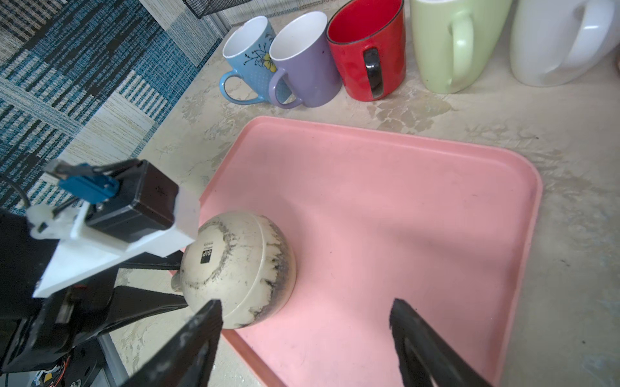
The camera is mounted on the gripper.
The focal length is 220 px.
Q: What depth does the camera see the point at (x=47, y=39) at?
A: The depth is 45.6 centimetres.
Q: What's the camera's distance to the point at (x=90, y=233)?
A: Roughly 11.0 centimetres from the viewpoint.
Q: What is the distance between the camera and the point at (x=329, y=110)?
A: Its depth is about 33.1 centimetres.
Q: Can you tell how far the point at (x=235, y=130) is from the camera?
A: I'd say 41.7 centimetres.
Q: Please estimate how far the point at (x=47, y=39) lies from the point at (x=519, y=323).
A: My estimate is 85.0 centimetres.
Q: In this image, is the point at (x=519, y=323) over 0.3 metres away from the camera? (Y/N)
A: N
